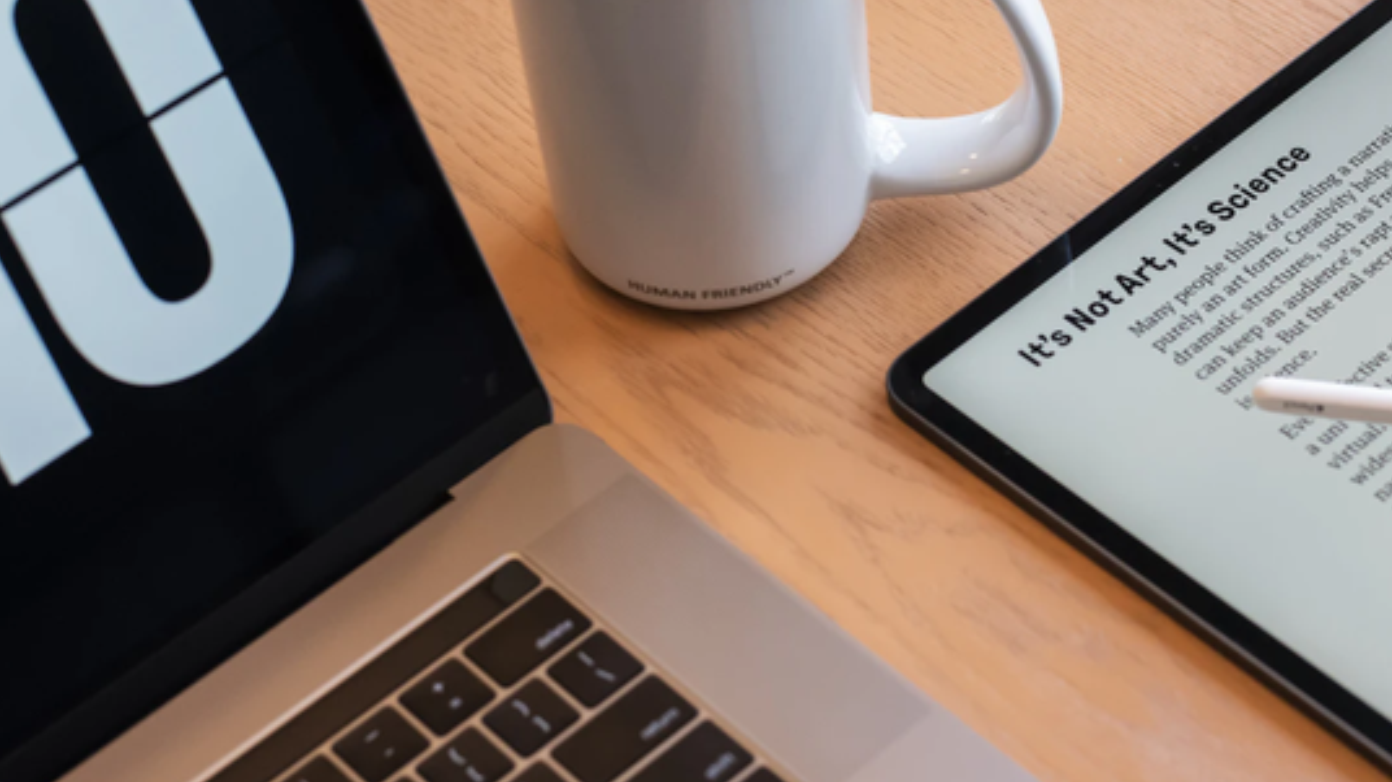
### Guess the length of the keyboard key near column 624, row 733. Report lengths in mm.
close to 27 mm

